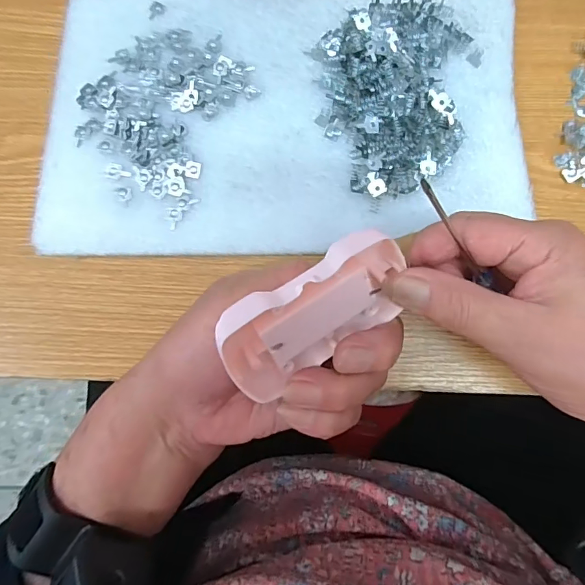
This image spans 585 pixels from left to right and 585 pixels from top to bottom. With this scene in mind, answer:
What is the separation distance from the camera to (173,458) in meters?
0.250

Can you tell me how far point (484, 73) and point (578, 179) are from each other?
9.3cm

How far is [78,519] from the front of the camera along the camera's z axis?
0.820ft

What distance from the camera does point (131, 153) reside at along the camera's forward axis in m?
0.287

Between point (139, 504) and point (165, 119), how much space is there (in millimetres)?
220

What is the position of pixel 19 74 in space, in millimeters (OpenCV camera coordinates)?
(-185, -151, 308)

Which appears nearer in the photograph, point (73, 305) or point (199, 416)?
point (199, 416)

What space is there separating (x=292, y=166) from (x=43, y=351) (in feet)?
0.621

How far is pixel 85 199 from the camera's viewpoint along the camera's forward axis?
0.948ft

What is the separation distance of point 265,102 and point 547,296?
0.205 meters

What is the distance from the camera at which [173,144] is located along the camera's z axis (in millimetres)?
284

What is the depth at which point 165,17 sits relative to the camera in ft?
0.959

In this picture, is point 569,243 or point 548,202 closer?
point 569,243

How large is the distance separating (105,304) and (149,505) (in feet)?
0.377

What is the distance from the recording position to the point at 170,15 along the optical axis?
0.958 ft

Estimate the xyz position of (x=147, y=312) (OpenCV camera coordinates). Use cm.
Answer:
(-8.7, 0.9, 28.9)

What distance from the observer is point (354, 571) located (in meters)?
0.275

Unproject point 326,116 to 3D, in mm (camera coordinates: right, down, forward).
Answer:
(22, -113, 270)

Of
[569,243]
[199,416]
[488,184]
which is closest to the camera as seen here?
[569,243]

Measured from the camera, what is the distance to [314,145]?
10.84 inches

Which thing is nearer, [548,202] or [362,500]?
[548,202]

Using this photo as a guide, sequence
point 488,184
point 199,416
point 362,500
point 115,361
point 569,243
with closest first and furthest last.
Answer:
point 569,243, point 199,416, point 488,184, point 115,361, point 362,500

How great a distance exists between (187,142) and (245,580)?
0.822ft
